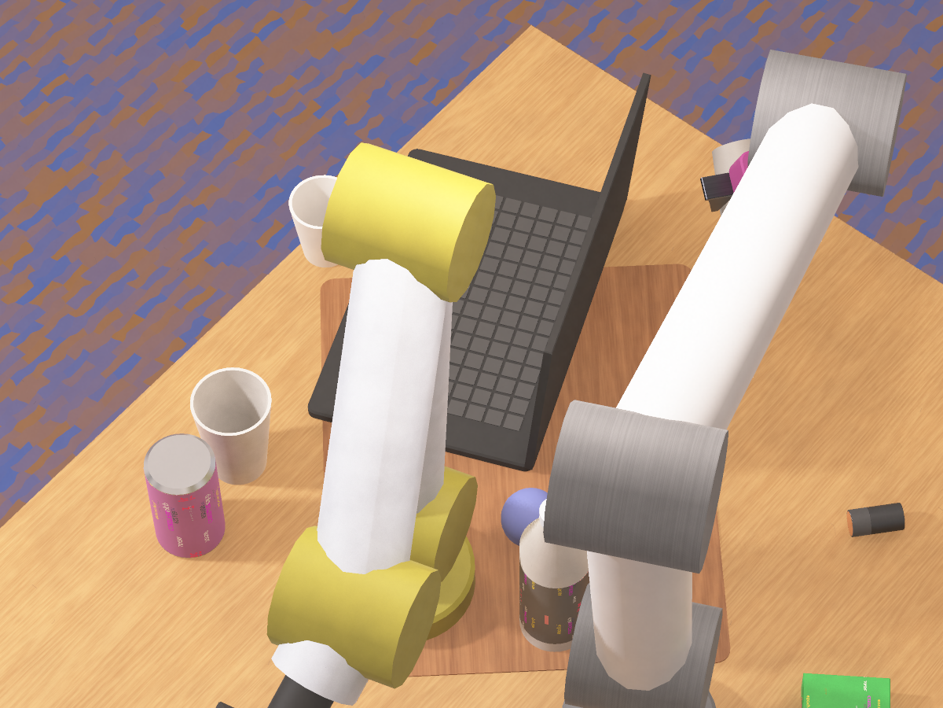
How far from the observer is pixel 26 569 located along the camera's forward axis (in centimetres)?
299.9

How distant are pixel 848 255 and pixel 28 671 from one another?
2.986 ft

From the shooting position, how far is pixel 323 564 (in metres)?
2.571

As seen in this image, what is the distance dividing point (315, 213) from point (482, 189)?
65.6 cm

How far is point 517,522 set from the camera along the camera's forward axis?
116.64 inches

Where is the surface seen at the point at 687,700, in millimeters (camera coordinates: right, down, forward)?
(184, 294, 2710)

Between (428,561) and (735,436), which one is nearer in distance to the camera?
(428,561)

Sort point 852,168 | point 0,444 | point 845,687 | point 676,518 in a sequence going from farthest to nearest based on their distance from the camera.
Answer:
1. point 0,444
2. point 845,687
3. point 852,168
4. point 676,518

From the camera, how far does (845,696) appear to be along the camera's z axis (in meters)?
2.881

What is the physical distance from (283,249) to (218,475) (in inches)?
43.40

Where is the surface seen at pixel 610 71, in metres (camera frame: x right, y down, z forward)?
(0.186, -0.378, 4.275)

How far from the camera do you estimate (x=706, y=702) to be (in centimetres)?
287.1

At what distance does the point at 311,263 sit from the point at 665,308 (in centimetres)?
35.6

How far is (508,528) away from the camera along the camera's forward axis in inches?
117.00

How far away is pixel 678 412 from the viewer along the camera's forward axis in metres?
2.373

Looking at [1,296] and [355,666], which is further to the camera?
[1,296]

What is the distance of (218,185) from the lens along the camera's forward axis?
13.704 ft

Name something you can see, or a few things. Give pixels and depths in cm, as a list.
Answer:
- bottle (549, 588): 284.4 cm
- can (185, 495): 290.6 cm
